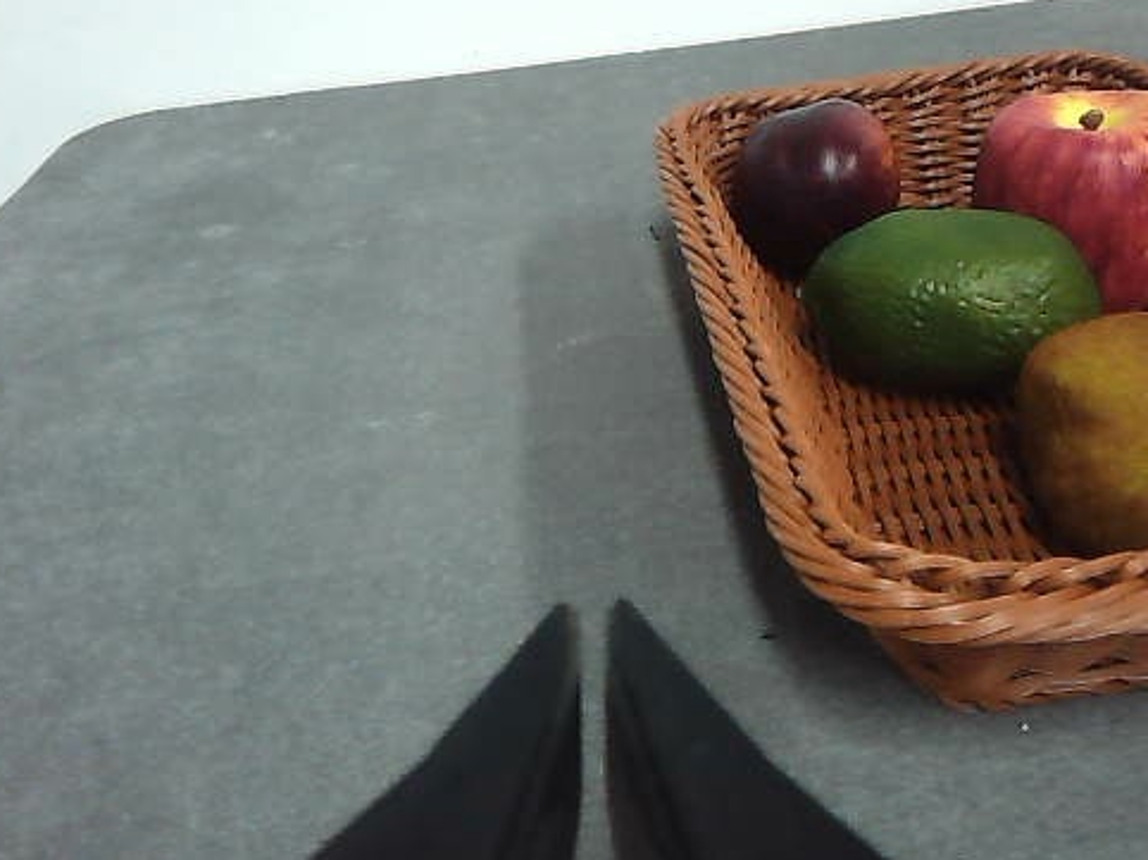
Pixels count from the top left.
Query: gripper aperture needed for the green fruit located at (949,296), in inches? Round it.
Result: 2 in.
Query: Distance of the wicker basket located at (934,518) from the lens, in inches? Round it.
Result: 11 in.
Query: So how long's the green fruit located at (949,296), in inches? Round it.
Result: 3 in.
